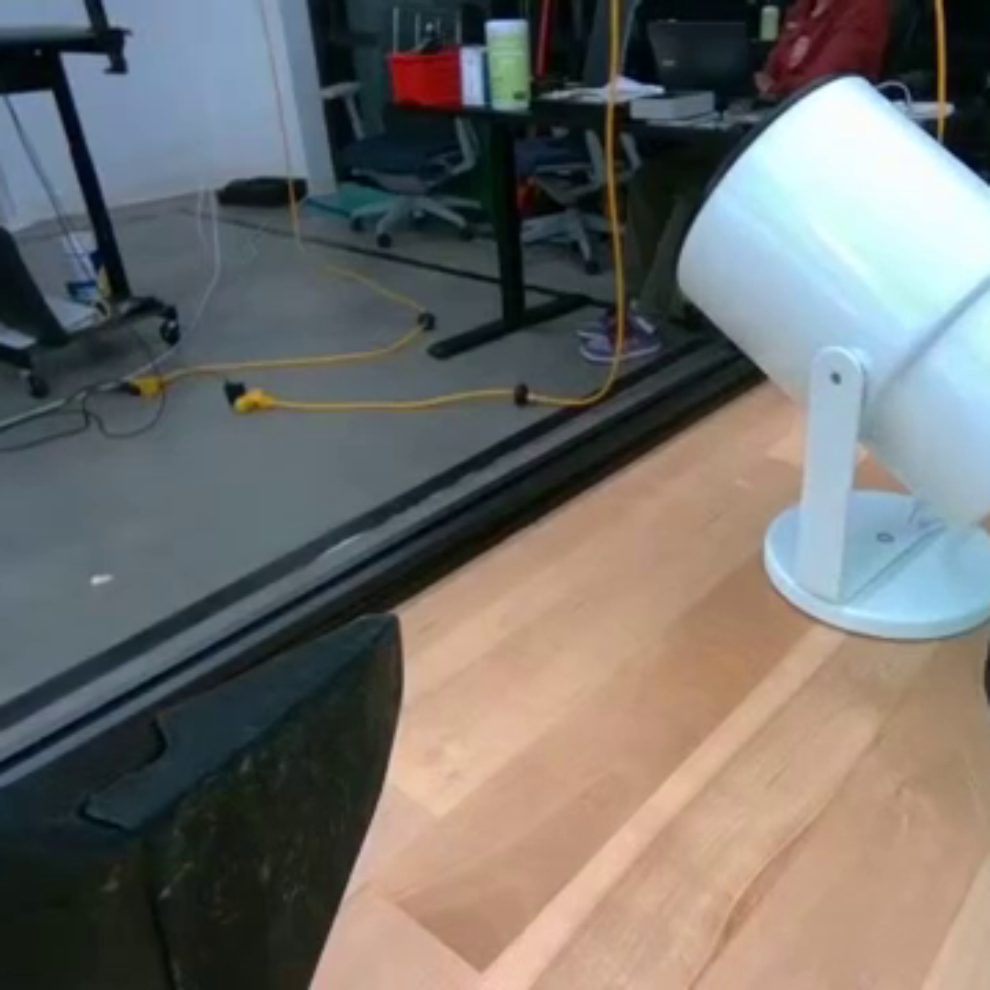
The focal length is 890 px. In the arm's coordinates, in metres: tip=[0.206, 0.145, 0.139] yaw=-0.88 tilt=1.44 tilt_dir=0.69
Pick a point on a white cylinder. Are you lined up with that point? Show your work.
White cylinder: at (903, 303)
Where the gripper would land if it went straight down: below the image
Offset right in the image ~ 0.083 m
Offset up in the image ~ 0.207 m
Image right, in the arm's axes = (cos(yaw), sin(yaw)) = (cos(-0.88), sin(-0.88)) = (0.637, -0.771)
Image up, in the arm's axes = (-sin(yaw), cos(yaw)) = (0.771, 0.637)
Move = offset right * image right + offset up * image up = 0.083 * (0.637, -0.771) + 0.207 * (0.771, 0.637) = (0.212, 0.068) m
Goal = tip + move = (0.206, 0.145) + (0.212, 0.068) = (0.418, 0.213) m
Length of the move = sqrt(0.212**2 + 0.068**2) = 0.223 m
Lined up (within 0.02 m)? 0.223 >= 0.02, so no
